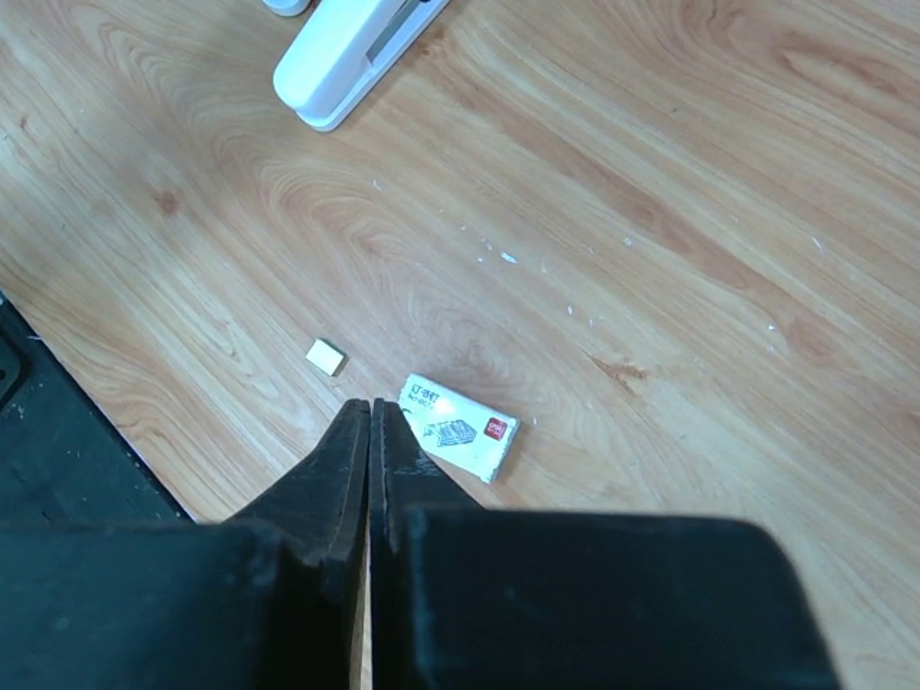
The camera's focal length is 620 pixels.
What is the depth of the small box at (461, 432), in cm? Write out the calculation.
Actual size ≈ 5.3 cm
Edges: (399, 405), (507, 453)
Size in the image = √((507 - 399)² + (453 - 405)²) = 118 px
Distance from the camera = focal length × actual size / size in the image = 620 × 5.3 / 118 = 27.8 cm
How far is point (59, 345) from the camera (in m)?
0.371
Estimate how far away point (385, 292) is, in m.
0.314
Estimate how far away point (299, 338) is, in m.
0.325
